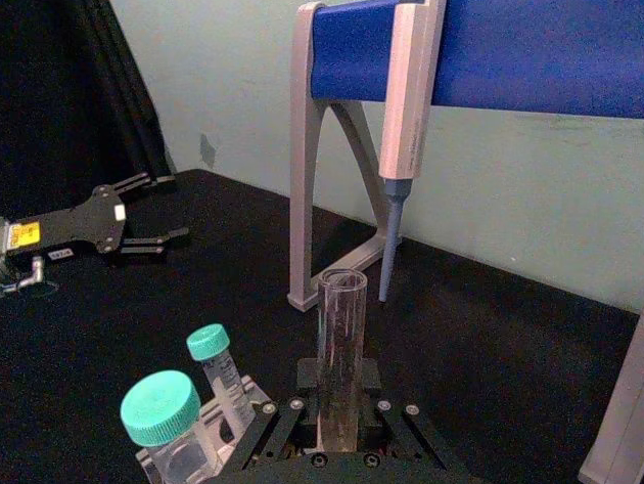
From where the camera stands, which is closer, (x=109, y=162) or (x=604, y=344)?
(x=604, y=344)

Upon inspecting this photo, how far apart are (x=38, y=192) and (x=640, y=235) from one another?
102.6 centimetres

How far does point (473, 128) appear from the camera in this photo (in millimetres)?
383

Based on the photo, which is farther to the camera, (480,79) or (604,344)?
(604,344)

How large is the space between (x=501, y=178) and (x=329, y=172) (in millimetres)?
248

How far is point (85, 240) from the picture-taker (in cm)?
34.6

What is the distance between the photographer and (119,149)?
94.5 cm

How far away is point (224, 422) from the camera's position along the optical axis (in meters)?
0.245

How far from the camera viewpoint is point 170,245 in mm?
356

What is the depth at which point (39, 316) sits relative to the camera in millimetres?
483

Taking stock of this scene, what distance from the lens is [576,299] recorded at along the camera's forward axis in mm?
371

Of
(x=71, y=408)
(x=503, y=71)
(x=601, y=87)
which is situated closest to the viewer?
(x=601, y=87)

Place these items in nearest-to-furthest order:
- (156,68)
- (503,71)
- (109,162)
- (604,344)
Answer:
(503,71)
(604,344)
(156,68)
(109,162)

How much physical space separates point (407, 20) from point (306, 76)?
4.93 inches

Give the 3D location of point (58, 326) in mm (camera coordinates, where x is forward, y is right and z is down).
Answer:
(460, -306, 99)

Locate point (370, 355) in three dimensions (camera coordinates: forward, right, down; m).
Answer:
(0.354, 0.043, 0.100)

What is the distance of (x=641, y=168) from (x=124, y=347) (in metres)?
0.487

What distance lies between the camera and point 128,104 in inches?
35.22

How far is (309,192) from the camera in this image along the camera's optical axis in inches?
14.77

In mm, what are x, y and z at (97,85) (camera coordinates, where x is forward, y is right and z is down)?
(871, -492, -343)

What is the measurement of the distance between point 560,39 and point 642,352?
161mm

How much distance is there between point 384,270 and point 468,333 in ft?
0.388

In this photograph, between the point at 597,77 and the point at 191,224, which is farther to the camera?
the point at 191,224
